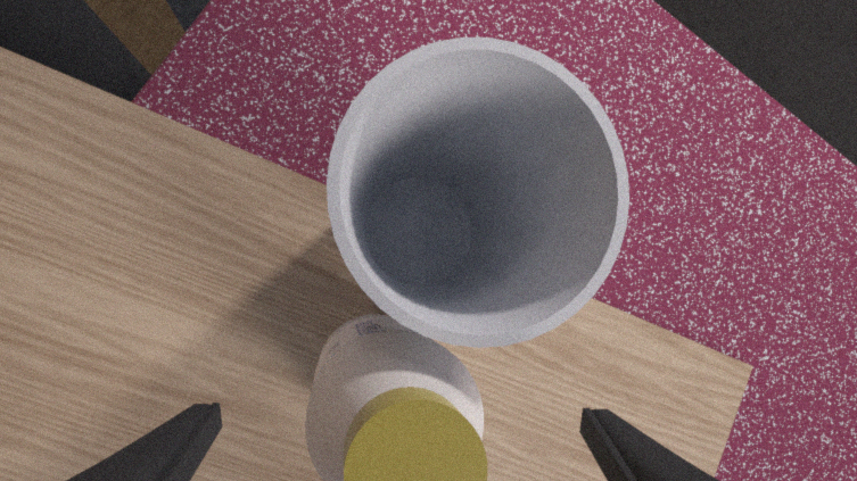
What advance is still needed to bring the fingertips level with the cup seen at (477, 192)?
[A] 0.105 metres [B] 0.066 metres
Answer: A
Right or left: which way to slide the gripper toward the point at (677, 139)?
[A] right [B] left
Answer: A
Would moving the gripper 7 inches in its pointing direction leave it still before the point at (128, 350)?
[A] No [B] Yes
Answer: A
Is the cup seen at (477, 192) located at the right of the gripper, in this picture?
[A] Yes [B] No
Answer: A
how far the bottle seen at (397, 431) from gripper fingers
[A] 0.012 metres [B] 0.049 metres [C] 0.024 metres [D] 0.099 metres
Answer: A
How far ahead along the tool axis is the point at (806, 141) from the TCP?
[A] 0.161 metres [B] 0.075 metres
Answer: A
